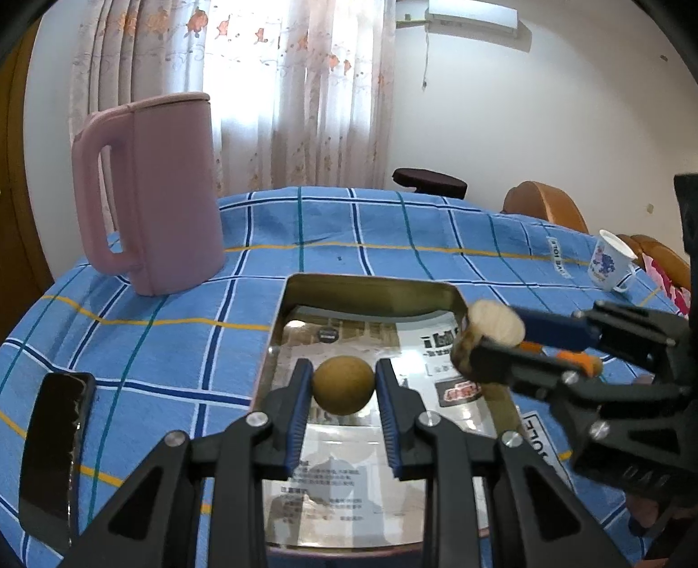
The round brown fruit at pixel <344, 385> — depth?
102 mm
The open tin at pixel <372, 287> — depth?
235 mm
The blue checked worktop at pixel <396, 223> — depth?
394 mm
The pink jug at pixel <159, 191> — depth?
213 mm
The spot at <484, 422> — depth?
159 mm
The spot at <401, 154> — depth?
2362 mm
